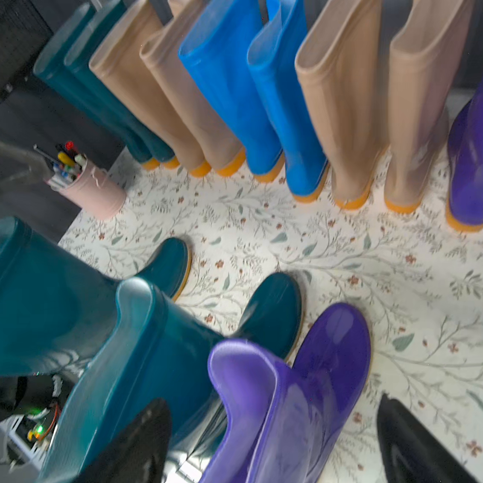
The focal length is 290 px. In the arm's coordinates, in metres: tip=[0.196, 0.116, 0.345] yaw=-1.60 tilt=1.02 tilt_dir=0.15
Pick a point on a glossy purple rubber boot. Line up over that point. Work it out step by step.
Glossy purple rubber boot: pixel (260, 445)
Spot straight below the gripper: (349, 429)
Error right in the image ≈ -0.030 m
Error up in the image ≈ -0.011 m
Image right, in the arm's axes = (cos(yaw), sin(yaw)) = (cos(-1.60), sin(-1.60)) = (-0.029, -1.000)
Image up, in the arm's axes = (-sin(yaw), cos(yaw)) = (1.000, -0.029)
Move = error right · image right + error up · image up = -0.030 · (-0.029, -1.000) + (-0.011) · (1.000, -0.029) = (-0.010, 0.030) m
New position = tip + move = (0.196, 0.116) + (-0.010, 0.030) = (0.186, 0.146) m
Length of the move = √((-0.010)² + 0.030²) = 0.032 m
Lined up before moving (within 0.02 m)? 0.032 ≥ 0.02, so no
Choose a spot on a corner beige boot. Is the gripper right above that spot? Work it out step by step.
Corner beige boot: pixel (428, 45)
Spot straight below the gripper: (349, 429)
Error right in the image ≈ 0.113 m
Error up in the image ≈ 0.253 m
Image right, in the arm's axes = (cos(yaw), sin(yaw)) = (cos(-1.60), sin(-1.60)) = (-0.029, -1.000)
Image up, in the arm's axes = (-sin(yaw), cos(yaw)) = (1.000, -0.029)
Move = error right · image right + error up · image up = 0.113 · (-0.029, -1.000) + 0.253 · (1.000, -0.029) = (0.250, -0.120) m
New position = tip + move = (0.196, 0.116) + (0.250, -0.120) = (0.446, -0.004) m
Length of the move = √(0.250² + (-0.120)²) = 0.277 m
Lined up (within 0.02 m)? 0.277 ≥ 0.02, so no
